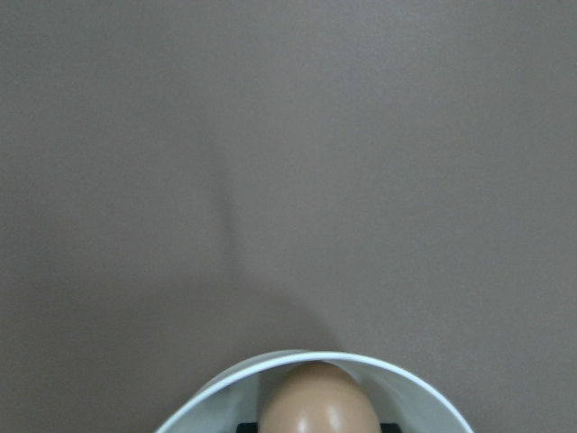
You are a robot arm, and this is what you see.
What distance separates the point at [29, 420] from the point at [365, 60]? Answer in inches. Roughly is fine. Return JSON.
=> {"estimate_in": 7}
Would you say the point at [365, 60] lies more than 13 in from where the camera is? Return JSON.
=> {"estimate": false}
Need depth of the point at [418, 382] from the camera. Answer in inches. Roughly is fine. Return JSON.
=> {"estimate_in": 6}
